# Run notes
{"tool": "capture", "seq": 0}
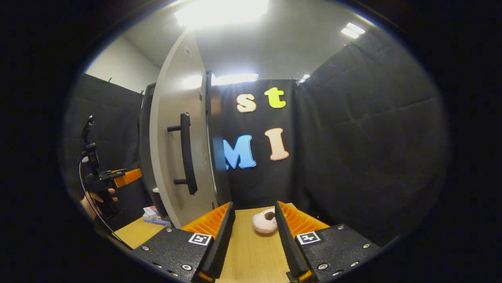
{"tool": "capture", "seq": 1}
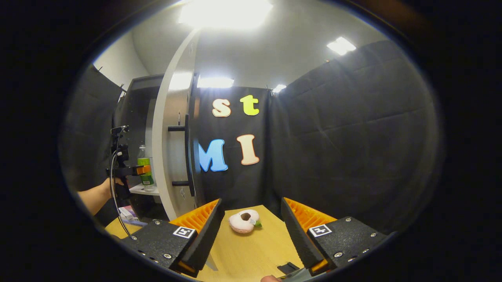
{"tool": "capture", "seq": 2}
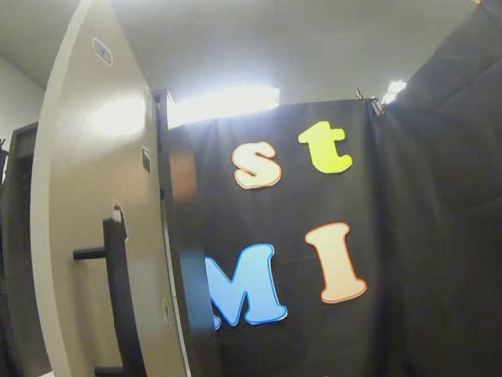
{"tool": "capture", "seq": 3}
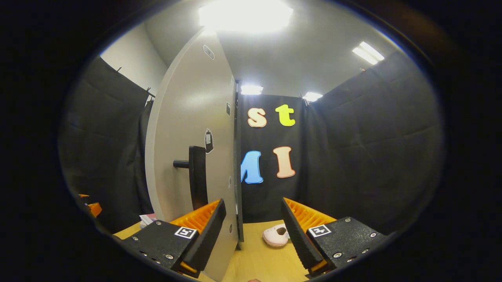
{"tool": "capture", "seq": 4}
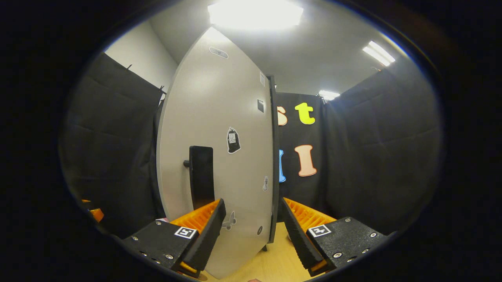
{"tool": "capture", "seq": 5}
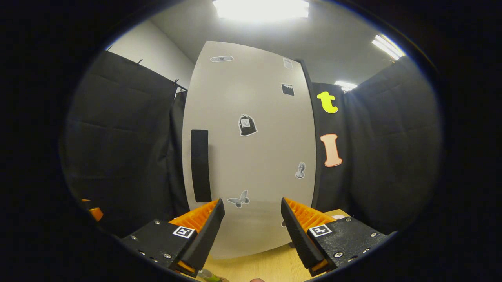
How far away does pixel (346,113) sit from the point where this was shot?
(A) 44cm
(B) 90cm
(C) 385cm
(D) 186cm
B
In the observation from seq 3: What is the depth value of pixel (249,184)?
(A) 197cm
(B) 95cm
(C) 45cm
B
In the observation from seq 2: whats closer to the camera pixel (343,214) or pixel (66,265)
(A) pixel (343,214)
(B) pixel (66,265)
B
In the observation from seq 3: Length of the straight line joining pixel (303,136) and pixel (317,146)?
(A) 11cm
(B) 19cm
B
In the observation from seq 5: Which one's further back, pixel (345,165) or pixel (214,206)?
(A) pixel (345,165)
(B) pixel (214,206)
A
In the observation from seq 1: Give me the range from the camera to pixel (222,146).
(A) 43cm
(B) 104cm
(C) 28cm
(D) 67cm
B
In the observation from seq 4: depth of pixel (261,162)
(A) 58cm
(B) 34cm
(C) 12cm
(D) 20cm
B
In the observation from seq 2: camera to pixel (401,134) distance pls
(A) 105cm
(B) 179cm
A
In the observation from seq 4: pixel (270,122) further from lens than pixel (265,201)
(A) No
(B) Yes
B
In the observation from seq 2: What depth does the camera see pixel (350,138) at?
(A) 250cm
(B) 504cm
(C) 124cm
C
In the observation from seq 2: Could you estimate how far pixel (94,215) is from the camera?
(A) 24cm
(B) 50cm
A
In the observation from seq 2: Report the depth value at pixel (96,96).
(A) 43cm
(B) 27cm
B
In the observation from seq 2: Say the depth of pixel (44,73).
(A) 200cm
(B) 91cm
A
